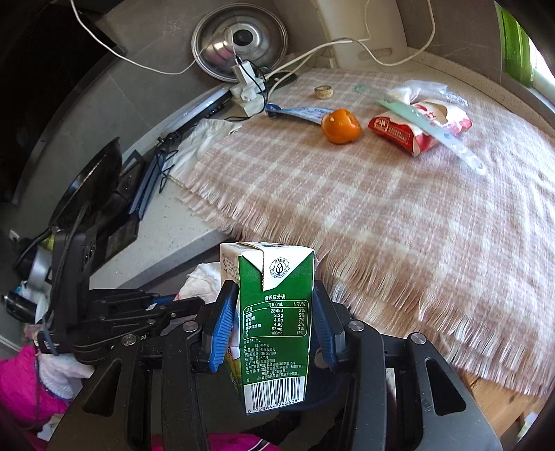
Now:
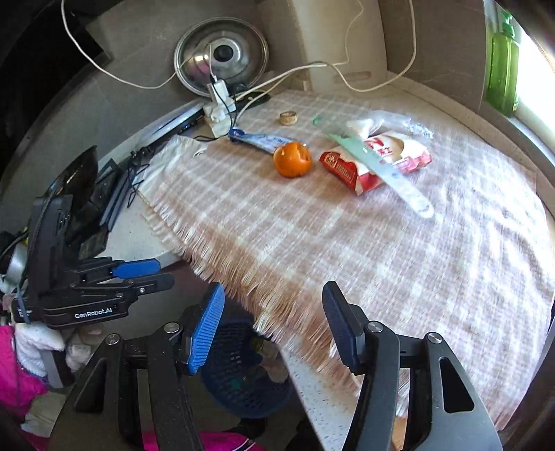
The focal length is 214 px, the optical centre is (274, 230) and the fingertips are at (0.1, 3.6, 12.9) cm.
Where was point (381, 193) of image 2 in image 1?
[433, 156]
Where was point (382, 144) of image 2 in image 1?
[425, 109]
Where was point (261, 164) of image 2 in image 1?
[306, 134]
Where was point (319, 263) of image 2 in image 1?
[394, 222]
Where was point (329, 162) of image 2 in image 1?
[380, 126]
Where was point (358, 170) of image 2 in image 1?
[413, 131]
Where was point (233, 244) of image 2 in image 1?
[293, 212]
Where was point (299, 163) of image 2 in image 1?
[351, 128]
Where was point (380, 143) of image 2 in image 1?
[423, 108]
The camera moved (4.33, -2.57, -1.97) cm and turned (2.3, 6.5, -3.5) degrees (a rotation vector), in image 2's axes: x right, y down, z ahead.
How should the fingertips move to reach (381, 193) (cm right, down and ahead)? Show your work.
In image 1: (433, 156)
Lens distortion: too large to triangulate
Depth by eye ≈ 24.1 cm
Right of the camera ≈ 13.4 cm
Down from the camera ≈ -4.6 cm
From the fingertips = (right, down, depth) - fingertips = (13.4, -4.6, 24.1) - (0.1, 3.6, 12.9) = (13.3, -8.2, 11.2) cm
Is that point where the fingertips would close? no
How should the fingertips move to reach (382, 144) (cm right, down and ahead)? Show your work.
In image 1: (425, 109)
Lens distortion: too large to triangulate
Depth by eye ≈ 25.0 cm
Right of the camera ≈ 14.8 cm
Down from the camera ≈ -11.9 cm
From the fingertips = (right, down, depth) - fingertips = (14.8, -11.9, 25.0) - (0.1, 3.6, 12.9) = (14.7, -15.5, 12.1) cm
Is that point where the fingertips would close? no
